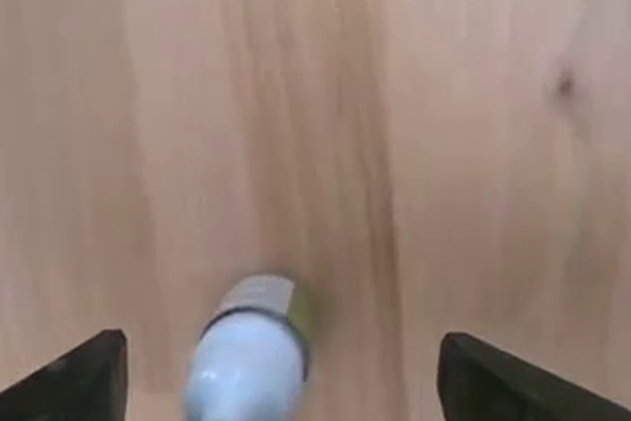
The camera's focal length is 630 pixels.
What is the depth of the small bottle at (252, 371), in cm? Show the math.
Physical size ≈ 1.7 cm
Edges: (198, 344), (301, 395)
Size in pixels = √((301 - 198)² + (395 - 344)²) = 115 px
Distance from the camera = focal length × physical size / size in pixels = 630 × 1.7 / 115 = 9.3 cm
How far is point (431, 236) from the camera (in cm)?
11.2
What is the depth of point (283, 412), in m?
0.09
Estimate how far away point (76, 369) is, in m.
0.09
